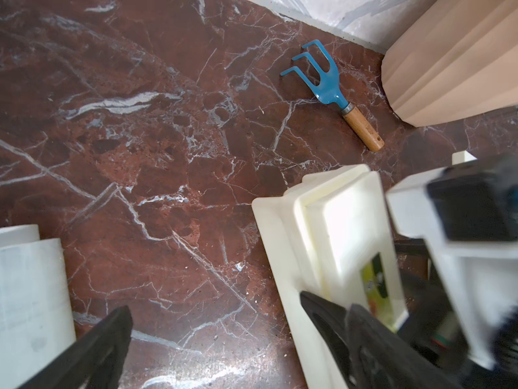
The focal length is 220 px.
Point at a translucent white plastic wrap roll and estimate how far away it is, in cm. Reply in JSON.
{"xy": [9, 316], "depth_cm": 15.4}
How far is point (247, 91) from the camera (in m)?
0.306
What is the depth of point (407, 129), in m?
0.408
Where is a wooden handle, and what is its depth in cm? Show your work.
Pixel: (354, 118)
Edges: (349, 111), (379, 149)
Size in the image = sqrt((379 - 349)^2 + (149 - 111)^2) = 48 px
Real size ≈ 7.7 cm
Depth = focal length * real size / size in the image = 220 * 7.7 / 48 = 35.3 cm
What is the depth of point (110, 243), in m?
0.231
